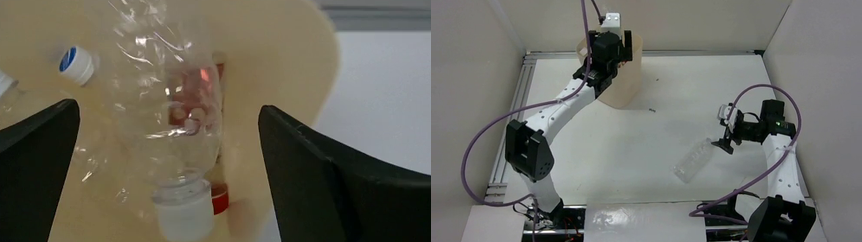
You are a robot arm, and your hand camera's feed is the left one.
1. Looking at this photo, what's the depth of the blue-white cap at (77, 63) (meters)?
0.287 m
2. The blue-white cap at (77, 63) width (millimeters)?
28 mm
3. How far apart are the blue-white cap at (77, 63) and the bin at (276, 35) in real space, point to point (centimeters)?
16.3 cm
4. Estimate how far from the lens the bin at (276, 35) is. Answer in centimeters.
23.9 cm
